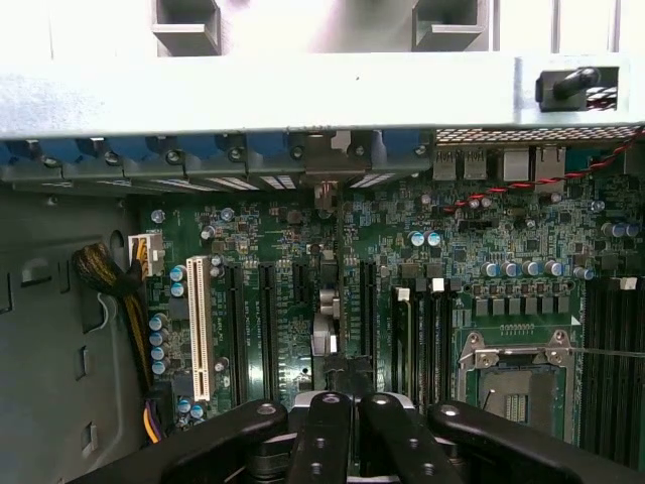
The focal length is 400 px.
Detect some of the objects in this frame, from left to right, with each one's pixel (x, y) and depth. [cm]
1. black cable bundle: [94, 264], 17.3 cm
2. white power connector: [153, 241], 22.5 cm
3. white expansion slot: [199, 278], 23.1 cm
4. black memory slot: [233, 274], 24.0 cm
5. black memory slot: [267, 278], 24.2 cm
6. black expansion slot: [299, 269], 23.8 cm
7. black memory slot: [368, 288], 24.1 cm
8. black memory slot: [395, 305], 24.4 cm
9. black memory slot: [430, 314], 24.5 cm
10. black memory slot: [445, 300], 24.2 cm
11. green motherboard: [484, 304], 24.3 cm
12. silver capacitor: [489, 269], 24.0 cm
13. silver capacitor: [510, 268], 24.0 cm
14. silver capacitor: [531, 268], 24.0 cm
15. silver capacitor: [552, 267], 24.0 cm
16. black memory slot: [595, 301], 24.7 cm
17. black memory slot: [608, 385], 25.5 cm
18. silver capacitor: [609, 229], 24.7 cm
19. black memory slot: [624, 326], 25.0 cm

